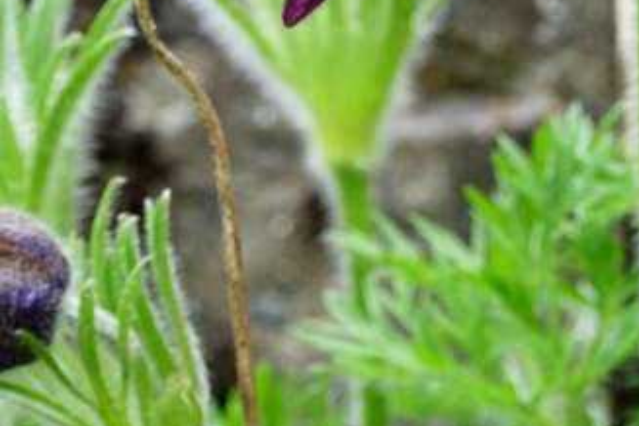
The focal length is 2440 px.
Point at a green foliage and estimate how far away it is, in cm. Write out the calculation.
Location: (344, 28)
Opposite edges: (204, 20), (446, 0)
Span in the image = sqrt((446 - 204)**2 + (20 - 0)**2) = 243 px
Real span ~ 4.1 cm
Depth = focal length * real span / span in the image = 2440 * 4.1 / 243 = 41.2 cm
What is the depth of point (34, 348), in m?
0.316
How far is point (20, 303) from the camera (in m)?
0.312
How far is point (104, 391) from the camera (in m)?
0.323
